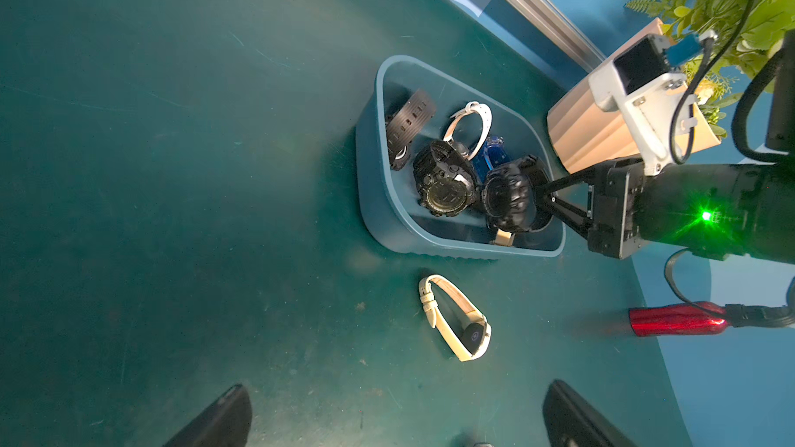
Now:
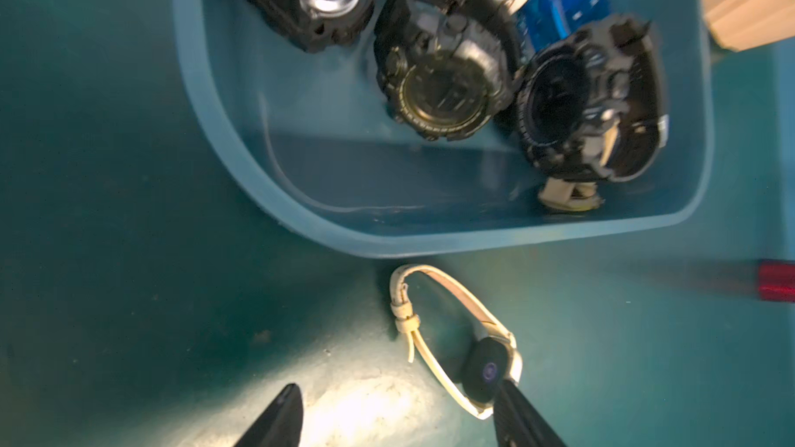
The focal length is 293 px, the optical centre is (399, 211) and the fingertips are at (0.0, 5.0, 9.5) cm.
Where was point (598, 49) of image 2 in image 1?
[514, 176]
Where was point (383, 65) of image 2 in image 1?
[421, 181]
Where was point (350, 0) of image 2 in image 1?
[401, 153]
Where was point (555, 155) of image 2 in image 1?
[502, 222]
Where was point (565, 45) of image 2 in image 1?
[499, 173]
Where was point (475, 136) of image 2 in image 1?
[459, 215]
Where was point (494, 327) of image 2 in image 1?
[474, 314]
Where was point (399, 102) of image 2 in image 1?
[426, 196]
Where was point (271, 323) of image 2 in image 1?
[365, 299]
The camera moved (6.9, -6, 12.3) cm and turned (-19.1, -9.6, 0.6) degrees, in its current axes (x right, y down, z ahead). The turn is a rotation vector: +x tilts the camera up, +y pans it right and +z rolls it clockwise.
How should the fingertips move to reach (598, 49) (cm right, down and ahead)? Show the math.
Same point in image 1: (514, 176)
Lens distortion: small
Without the rotation = (514, 176) rotated by (19.1, 9.6, -0.6) degrees = (592, 58)
Shift in y = 58 - 49 = 9 px, too small to triangulate
Estimated depth ≈ 12.3 cm
Right of the camera ≈ 8.4 cm
Down from the camera ≈ -6.4 cm
Offset = (right, down, depth) - fingertips = (8.4, -6.4, 12.3) - (0.0, 5.0, 9.5) = (8.4, -11.4, 2.8) cm
Between the fingers? no
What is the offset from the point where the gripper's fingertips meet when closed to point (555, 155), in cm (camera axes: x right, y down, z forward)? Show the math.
Same point in image 1: (502, 222)
Lens distortion: small, but non-square pixels can throw off triangulation
Estimated depth ≈ 14.2 cm
Right of the camera ≈ 7.6 cm
Down from the camera ≈ -2.5 cm
Offset = (right, down, depth) - fingertips = (7.6, -2.5, 14.2) - (0.0, 5.0, 9.5) = (7.6, -7.5, 4.7) cm
Between the fingers? no
